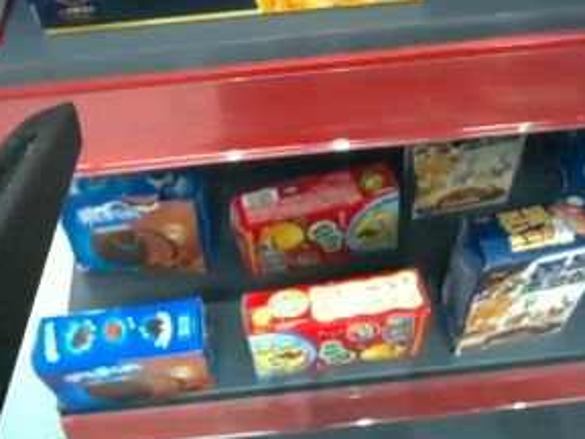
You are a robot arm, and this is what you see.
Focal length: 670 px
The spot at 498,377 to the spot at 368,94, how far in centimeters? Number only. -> 40.2
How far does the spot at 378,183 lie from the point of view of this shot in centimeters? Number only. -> 57.7
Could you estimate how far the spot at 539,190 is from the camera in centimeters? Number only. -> 63.9
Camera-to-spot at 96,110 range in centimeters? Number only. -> 26.0
